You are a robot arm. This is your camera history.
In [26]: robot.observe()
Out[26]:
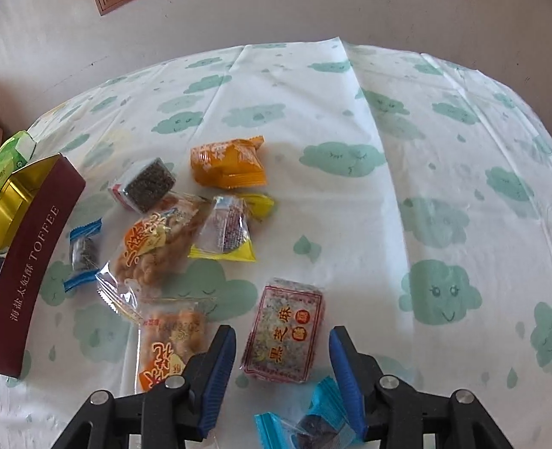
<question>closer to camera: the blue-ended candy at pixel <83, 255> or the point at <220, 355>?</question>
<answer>the point at <220, 355></answer>
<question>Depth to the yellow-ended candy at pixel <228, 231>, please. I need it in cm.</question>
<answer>approximately 15.7 centimetres</answer>
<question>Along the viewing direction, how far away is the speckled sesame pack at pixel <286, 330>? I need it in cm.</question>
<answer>approximately 11.8 centimetres</answer>
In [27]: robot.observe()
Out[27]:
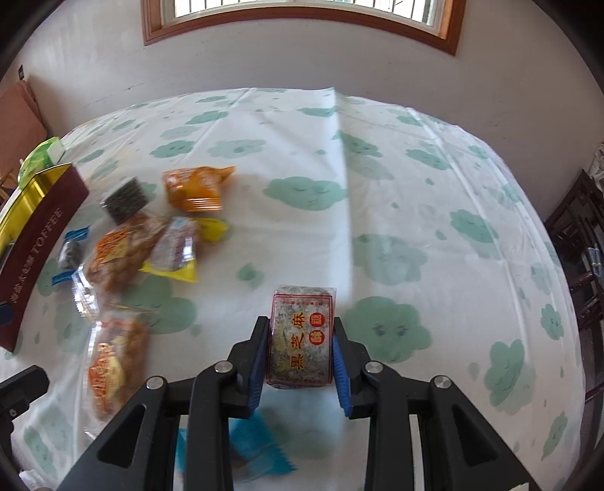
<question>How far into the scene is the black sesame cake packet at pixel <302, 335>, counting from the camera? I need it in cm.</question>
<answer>approximately 10.4 centimetres</answer>
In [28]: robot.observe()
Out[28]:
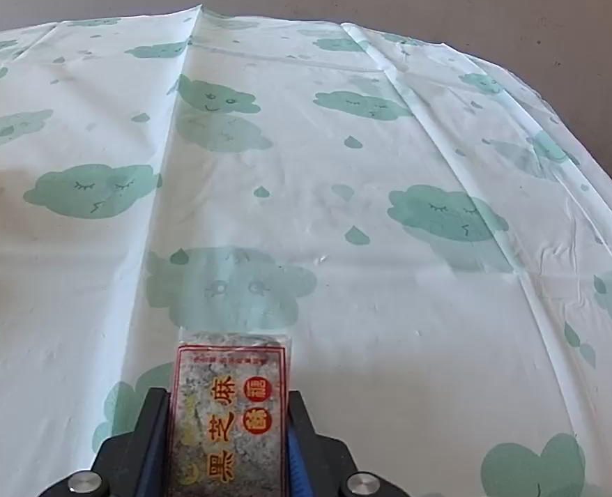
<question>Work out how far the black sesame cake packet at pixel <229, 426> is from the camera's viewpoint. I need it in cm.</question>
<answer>approximately 9.9 centimetres</answer>
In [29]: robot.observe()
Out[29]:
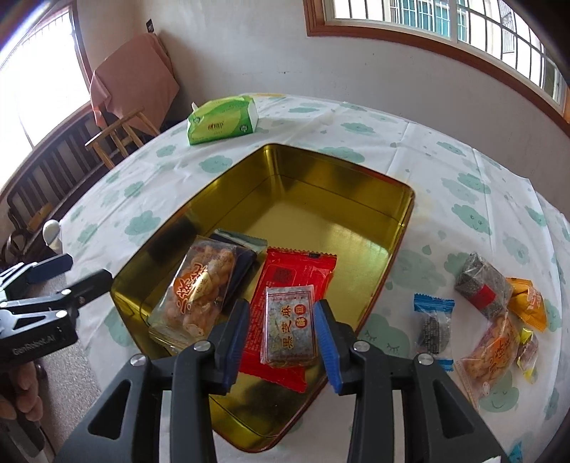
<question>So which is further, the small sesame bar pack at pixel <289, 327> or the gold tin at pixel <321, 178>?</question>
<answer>the gold tin</answer>
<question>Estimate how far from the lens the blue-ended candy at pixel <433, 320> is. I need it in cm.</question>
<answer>approximately 13.1 centimetres</answer>
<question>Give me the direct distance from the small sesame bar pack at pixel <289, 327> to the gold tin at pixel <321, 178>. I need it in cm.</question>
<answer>approximately 17.3 centimetres</answer>
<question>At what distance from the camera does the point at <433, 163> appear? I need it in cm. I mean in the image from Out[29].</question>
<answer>approximately 27.5 centimetres</answer>
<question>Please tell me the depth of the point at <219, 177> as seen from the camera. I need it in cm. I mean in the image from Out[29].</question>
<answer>approximately 20.6 centimetres</answer>
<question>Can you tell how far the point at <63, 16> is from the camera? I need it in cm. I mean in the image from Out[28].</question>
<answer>approximately 91.1 centimetres</answer>
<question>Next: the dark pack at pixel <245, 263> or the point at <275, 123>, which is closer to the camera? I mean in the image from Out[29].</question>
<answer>the dark pack at pixel <245, 263></answer>
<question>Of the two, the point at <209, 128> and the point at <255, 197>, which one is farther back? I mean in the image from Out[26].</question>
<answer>the point at <209, 128></answer>
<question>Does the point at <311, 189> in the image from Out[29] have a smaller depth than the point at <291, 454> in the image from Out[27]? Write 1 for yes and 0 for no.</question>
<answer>0</answer>
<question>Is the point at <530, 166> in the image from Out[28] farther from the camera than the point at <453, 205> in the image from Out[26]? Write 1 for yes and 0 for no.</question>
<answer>1</answer>
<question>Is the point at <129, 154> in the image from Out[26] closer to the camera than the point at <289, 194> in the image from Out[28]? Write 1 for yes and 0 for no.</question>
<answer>0</answer>
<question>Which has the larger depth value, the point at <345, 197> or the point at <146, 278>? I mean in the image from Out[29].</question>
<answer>the point at <345, 197></answer>
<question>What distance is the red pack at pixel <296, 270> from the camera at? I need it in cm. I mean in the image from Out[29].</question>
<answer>approximately 17.6 centimetres</answer>
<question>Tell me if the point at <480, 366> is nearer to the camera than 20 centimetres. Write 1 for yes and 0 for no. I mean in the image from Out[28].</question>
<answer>1</answer>
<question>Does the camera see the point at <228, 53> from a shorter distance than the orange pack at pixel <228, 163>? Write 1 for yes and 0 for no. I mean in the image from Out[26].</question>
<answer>0</answer>
